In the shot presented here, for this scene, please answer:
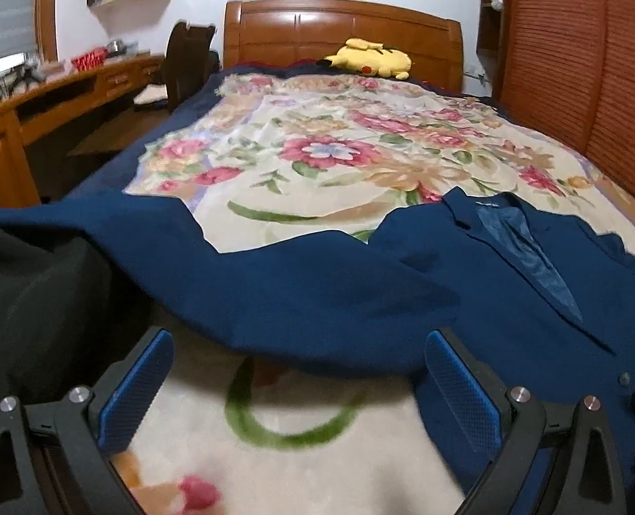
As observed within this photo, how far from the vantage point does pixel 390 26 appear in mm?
1328

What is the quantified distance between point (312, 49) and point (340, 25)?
0.753ft

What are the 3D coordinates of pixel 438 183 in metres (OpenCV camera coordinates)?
(0.219, -0.131, 0.497)

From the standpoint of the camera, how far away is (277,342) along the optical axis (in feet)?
0.588

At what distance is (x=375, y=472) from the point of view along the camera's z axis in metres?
0.159

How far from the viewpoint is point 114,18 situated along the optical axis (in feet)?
3.712

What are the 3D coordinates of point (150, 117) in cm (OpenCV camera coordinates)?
(-70.9, -59.5, 103.3)

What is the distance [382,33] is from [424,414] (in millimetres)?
1838

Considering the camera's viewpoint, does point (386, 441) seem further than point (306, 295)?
No

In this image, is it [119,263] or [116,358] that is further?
[116,358]

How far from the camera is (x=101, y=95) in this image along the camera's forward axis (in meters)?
0.927

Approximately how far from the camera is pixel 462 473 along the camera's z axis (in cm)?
14.5

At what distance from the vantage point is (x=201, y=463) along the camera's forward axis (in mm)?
151

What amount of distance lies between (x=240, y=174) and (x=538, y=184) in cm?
65.0

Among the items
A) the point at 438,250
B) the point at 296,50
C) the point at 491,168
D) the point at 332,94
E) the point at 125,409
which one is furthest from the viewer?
the point at 296,50

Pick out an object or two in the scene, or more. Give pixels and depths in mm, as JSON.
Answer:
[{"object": "cream floral bed blanket", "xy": [304, 153], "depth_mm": 557}]

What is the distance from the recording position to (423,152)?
61.9cm

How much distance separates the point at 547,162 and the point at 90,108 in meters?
1.689
